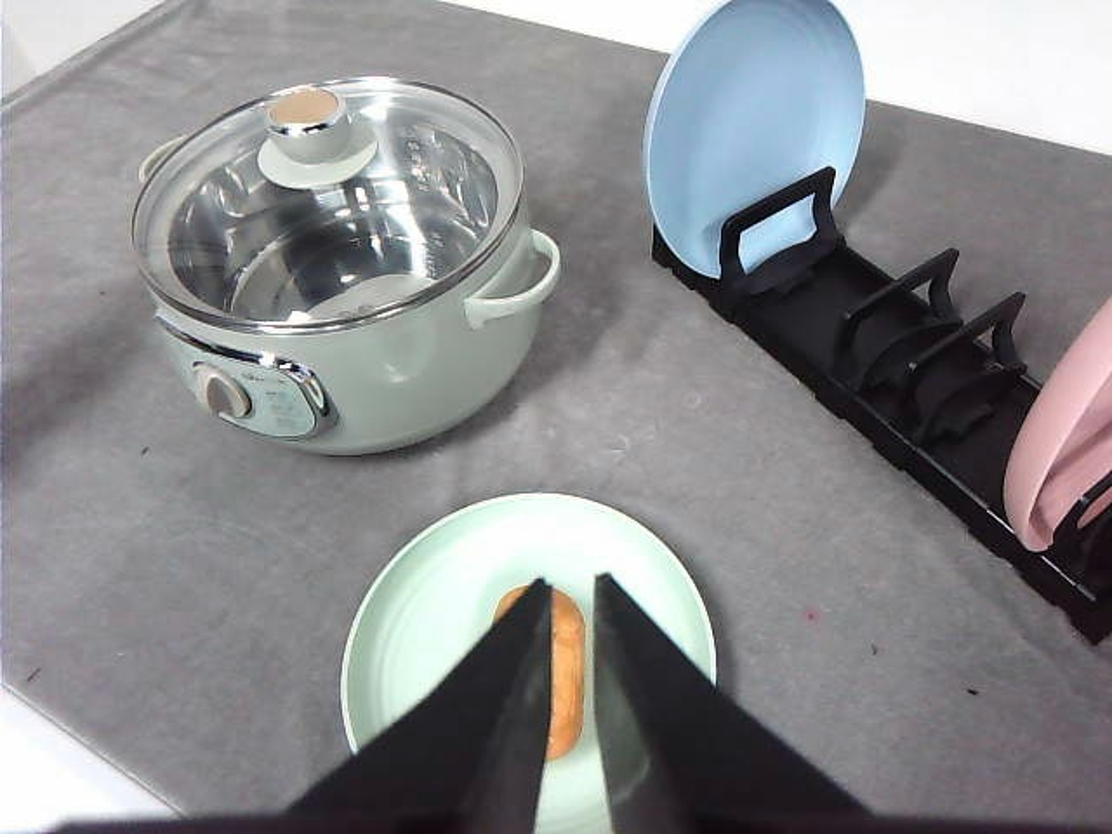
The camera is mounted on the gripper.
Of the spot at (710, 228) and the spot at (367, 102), the spot at (710, 228) is lower.
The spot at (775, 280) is 0.7 inches above the table.
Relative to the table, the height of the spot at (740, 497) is 0.0 inches.
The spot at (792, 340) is 0.8 inches above the table.
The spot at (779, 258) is 0.9 inches above the table.
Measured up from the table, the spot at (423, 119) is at 5.1 inches.
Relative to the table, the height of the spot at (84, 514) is 0.0 inches.
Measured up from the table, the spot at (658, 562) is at 0.7 inches.
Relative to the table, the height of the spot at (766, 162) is 2.8 inches.
